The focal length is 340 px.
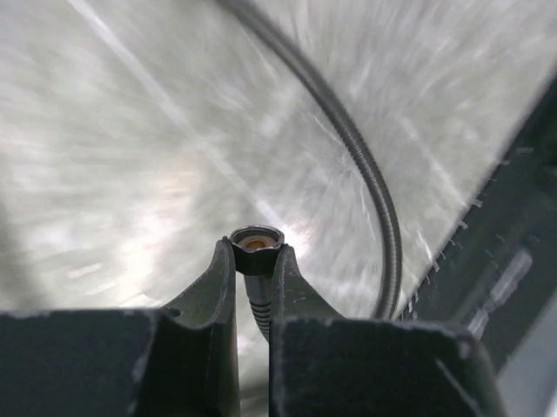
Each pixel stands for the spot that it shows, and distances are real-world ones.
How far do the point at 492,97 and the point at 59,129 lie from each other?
12.60 inches

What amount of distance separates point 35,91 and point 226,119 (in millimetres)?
133

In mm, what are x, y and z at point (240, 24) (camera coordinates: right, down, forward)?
(-25, -128, 232)

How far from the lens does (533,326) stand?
30.6cm

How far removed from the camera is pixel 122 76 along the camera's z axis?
0.235 meters

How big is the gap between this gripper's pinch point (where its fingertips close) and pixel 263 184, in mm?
117

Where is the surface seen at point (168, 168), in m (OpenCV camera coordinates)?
(-0.081, -0.031, 0.252)

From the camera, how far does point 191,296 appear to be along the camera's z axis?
0.086 metres

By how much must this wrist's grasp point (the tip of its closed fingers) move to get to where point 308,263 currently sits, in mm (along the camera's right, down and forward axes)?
(31, 26, 129)

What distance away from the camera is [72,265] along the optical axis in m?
0.265

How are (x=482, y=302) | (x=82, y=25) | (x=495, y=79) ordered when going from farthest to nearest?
(x=482, y=302) → (x=495, y=79) → (x=82, y=25)

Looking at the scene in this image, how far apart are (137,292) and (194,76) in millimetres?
173

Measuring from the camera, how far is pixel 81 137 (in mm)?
243

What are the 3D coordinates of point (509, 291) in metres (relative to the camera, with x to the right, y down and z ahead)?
(0.203, 0.071, 0.295)

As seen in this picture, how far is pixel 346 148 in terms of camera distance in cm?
25.7

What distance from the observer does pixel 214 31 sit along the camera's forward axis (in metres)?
0.232

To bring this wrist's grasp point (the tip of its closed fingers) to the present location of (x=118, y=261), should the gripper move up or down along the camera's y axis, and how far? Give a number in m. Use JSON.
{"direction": "down", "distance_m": 0.023}

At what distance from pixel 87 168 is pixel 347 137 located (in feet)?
0.635

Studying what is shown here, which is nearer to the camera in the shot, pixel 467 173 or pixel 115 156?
pixel 115 156

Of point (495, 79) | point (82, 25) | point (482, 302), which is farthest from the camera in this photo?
point (482, 302)

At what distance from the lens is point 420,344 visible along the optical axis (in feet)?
0.106

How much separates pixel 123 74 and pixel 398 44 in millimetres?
195

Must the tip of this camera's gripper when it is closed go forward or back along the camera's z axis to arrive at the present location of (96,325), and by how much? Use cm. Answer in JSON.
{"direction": "back", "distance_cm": 11.6}

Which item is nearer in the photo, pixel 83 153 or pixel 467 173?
pixel 83 153

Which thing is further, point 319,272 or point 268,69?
point 319,272

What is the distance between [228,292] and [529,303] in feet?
1.056

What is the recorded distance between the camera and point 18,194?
9.81 inches
